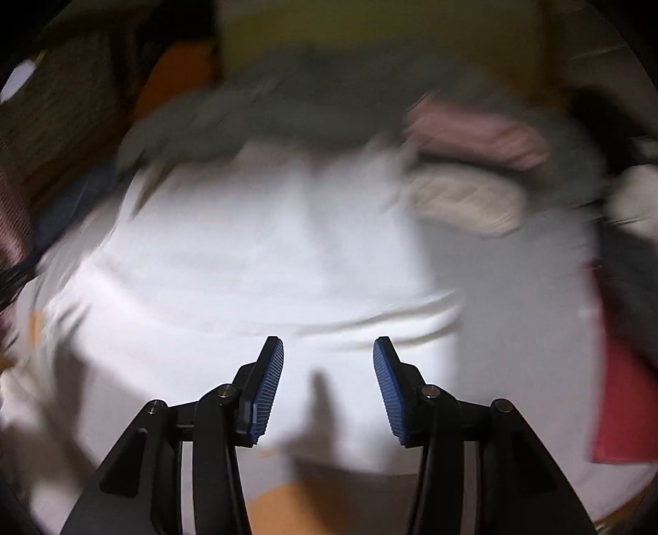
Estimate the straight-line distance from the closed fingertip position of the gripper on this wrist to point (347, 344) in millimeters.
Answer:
69

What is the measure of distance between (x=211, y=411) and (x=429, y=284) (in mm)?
207

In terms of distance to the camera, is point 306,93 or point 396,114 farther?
point 306,93

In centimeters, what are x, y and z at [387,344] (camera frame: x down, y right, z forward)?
(3.0, 2.7, 11.0)

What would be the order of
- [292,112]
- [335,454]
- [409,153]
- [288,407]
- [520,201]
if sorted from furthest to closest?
[292,112] → [409,153] → [520,201] → [288,407] → [335,454]

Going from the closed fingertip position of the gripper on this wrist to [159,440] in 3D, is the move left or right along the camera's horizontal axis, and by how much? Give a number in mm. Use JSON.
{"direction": "left", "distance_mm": 51}

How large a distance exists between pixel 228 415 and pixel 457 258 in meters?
0.25

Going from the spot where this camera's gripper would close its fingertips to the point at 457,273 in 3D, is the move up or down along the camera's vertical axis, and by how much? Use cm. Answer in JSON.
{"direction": "up", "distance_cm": 4.1}

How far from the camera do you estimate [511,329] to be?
0.579 feet

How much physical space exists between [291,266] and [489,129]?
27.2cm

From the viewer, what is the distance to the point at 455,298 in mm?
209

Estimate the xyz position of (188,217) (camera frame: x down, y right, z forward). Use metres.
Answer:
(-0.098, -0.223, 0.355)

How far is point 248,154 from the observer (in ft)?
1.62

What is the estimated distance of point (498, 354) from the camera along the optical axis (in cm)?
16.6

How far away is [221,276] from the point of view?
0.26 meters

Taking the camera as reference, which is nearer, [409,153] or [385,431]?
[385,431]

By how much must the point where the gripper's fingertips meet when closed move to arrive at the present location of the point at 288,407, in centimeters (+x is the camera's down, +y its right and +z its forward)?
(5.9, -3.0, 3.9)

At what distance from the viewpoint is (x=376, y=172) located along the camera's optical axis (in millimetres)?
354

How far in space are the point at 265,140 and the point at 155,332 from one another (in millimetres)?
497

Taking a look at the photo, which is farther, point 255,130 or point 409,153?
point 255,130

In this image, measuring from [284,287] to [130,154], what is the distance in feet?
2.92

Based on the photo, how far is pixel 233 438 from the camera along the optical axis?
6.2 centimetres

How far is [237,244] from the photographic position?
0.29 meters

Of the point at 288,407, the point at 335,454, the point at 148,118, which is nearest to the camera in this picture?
the point at 335,454

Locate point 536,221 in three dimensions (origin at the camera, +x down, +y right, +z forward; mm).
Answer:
(-78, 289, 255)

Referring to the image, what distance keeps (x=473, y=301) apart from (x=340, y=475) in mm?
182

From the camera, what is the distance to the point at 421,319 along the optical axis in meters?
0.20
